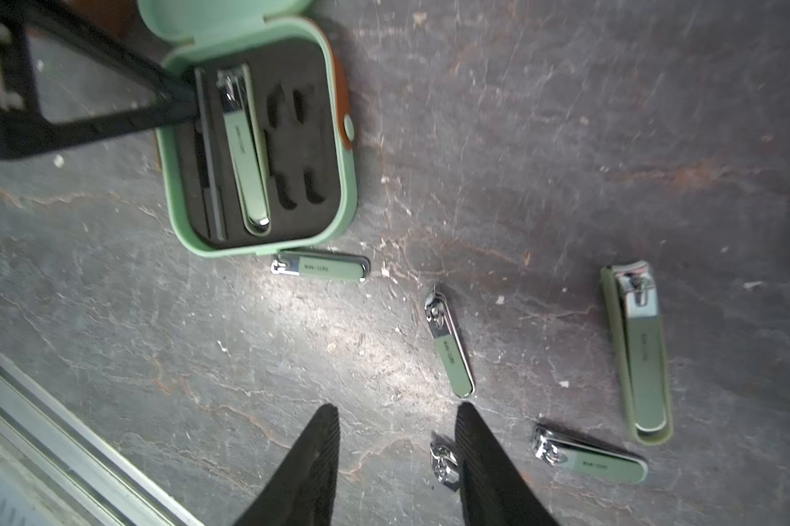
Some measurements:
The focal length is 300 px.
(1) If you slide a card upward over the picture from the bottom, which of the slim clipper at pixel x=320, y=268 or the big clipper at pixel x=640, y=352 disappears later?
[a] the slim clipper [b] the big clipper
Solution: a
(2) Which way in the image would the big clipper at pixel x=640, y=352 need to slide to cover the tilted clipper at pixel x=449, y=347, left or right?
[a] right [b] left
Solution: b
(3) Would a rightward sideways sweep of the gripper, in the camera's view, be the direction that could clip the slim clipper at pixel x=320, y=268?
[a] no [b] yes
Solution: a
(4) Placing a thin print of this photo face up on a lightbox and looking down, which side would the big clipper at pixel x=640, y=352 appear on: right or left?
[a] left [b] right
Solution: b
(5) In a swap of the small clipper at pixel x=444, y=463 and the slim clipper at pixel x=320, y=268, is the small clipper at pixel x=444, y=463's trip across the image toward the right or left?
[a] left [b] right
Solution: a
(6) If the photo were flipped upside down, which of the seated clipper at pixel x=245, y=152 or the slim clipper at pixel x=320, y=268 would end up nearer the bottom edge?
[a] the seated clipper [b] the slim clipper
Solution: a
